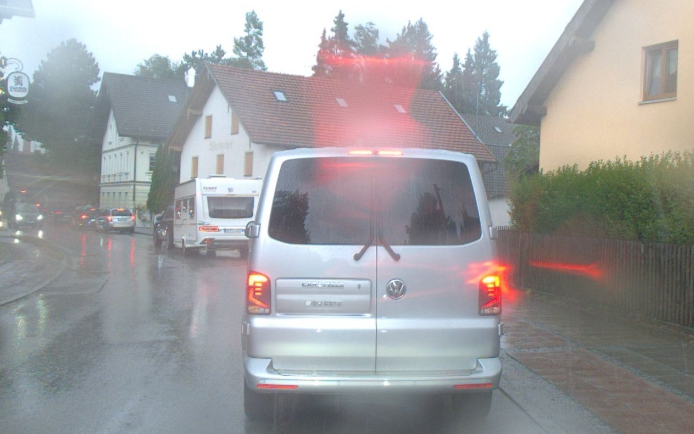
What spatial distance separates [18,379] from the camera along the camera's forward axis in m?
8.35

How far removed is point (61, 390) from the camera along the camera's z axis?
25.1ft

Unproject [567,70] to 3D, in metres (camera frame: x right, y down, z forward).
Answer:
(5.48, -3.46, 21.94)

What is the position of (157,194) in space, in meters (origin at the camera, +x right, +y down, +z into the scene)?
(-13.17, -1.49, 61.93)

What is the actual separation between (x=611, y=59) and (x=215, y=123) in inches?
1358

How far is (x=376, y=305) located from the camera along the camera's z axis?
589cm

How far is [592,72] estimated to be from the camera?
21.1 m

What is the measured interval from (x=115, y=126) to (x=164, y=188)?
727 inches

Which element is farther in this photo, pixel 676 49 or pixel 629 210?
pixel 676 49

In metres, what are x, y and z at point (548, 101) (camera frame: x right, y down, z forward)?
(5.17, -2.83, 22.69)

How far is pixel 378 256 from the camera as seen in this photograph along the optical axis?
596 cm

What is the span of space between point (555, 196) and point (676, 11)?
18.7 ft

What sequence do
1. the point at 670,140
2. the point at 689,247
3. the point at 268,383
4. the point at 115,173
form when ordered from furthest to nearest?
the point at 115,173
the point at 670,140
the point at 689,247
the point at 268,383

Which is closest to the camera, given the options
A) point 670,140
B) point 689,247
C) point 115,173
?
point 689,247

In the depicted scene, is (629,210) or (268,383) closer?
(268,383)

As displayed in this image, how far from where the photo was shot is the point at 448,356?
5960mm

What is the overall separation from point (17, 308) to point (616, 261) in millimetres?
9888

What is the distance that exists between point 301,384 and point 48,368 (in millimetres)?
4177

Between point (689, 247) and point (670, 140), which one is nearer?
point (689, 247)

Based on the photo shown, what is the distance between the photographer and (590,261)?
553 inches

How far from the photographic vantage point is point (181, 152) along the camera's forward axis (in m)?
56.6

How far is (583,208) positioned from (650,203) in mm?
2296

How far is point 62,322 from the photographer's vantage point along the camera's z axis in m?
12.7
